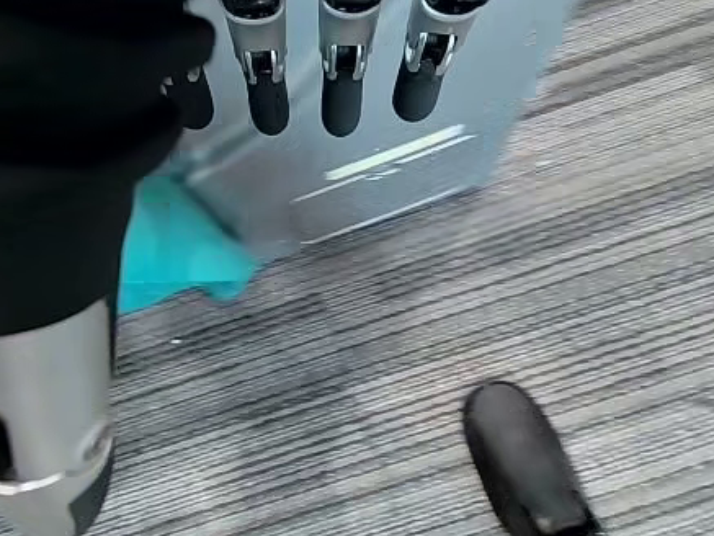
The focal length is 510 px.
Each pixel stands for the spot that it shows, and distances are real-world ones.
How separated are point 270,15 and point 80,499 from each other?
122 mm

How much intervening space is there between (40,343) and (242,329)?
1.271 ft

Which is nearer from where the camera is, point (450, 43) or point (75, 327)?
point (75, 327)

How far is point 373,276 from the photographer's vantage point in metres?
0.460

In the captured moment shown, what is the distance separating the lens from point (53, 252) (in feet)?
0.195

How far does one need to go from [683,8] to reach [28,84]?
0.647m

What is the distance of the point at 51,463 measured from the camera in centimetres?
8.5

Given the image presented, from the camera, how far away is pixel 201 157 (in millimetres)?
255

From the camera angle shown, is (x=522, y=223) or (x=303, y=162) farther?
(x=522, y=223)

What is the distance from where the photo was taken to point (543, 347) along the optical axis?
17.62 inches

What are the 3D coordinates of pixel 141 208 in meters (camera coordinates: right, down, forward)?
(-0.116, -0.032, 0.266)

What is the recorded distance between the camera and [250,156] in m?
0.270

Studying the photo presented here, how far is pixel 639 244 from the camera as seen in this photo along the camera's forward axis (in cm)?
47.3

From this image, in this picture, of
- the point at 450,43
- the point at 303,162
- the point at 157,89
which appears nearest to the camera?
the point at 157,89

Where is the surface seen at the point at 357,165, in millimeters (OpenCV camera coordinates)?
(0, -67, 337)

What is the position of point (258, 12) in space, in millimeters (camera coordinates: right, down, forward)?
(-25, -66, 130)

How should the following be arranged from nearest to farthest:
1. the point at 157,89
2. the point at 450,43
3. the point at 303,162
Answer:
the point at 157,89, the point at 450,43, the point at 303,162

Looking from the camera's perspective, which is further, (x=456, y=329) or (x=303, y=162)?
(x=456, y=329)

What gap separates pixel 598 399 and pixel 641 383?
37 millimetres

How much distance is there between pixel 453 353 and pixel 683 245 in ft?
0.720

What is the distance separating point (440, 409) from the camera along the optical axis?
1.424ft

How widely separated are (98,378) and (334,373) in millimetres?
363

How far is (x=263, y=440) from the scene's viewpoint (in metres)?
0.425
